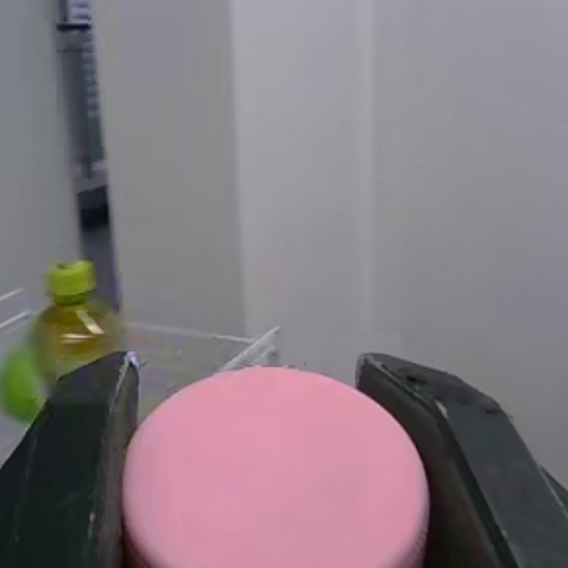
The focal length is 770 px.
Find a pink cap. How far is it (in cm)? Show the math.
Pixel: (280, 492)
Endpoints: (127, 538), (424, 538)
Apparent size = 424 - 127 = 297 px
True size ≈ 2.7 cm
Distance = focal length × true size / apparent size = 770 × 2.7 / 297 = 7.0 cm
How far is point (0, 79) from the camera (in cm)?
84.7
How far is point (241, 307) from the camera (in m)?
0.824
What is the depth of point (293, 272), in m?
0.872
